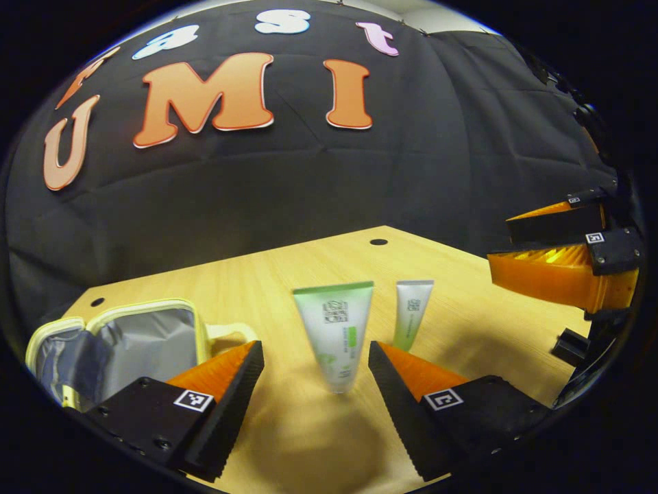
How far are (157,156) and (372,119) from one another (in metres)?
0.626

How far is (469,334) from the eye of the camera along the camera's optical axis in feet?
0.869

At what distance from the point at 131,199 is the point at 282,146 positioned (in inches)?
18.57

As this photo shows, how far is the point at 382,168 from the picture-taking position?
2.148 feet

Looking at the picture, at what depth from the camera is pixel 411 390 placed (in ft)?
0.246

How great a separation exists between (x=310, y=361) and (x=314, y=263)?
0.338 m

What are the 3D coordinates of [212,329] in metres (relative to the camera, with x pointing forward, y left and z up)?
(0.252, 0.159, -0.129)

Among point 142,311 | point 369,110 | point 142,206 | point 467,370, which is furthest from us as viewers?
point 369,110

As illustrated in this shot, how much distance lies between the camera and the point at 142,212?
444mm

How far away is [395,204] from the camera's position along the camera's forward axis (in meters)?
0.773

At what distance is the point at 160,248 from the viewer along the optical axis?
0.517 metres

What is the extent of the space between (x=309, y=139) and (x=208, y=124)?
293 millimetres

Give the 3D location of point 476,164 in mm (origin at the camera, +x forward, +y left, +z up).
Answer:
(510, -451, 284)

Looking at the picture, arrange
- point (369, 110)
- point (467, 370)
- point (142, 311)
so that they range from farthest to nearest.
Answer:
1. point (369, 110)
2. point (142, 311)
3. point (467, 370)

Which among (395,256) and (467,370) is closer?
(467,370)

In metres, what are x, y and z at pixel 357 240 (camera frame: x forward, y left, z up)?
(0.701, -0.092, 0.024)

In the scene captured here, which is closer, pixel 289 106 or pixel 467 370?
pixel 467 370

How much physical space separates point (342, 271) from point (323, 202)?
10.90 inches

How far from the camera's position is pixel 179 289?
46.2cm

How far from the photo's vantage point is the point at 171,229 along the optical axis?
1.679 feet

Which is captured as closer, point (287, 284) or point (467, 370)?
point (467, 370)

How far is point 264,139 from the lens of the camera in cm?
51.8

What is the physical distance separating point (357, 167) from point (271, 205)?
30.4 centimetres
